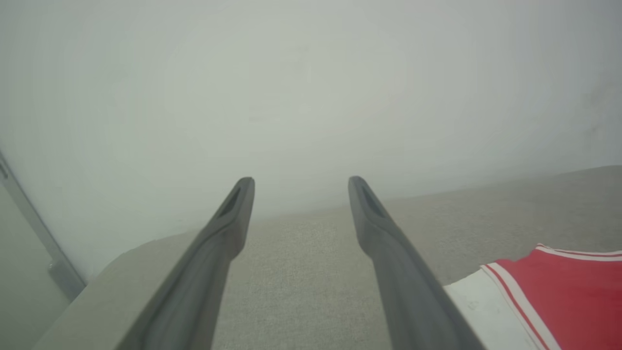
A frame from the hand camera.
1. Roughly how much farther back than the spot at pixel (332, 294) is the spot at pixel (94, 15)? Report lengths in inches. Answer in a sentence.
Taking the spot at pixel (332, 294) as the reference, the spot at pixel (94, 15) is farther away by 6.3 inches.
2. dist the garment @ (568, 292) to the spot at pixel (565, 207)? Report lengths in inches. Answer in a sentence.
A straight line from the garment @ (568, 292) to the spot at pixel (565, 207) would be 7.6 inches long.
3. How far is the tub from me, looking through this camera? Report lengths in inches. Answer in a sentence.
I can't see the tub here.
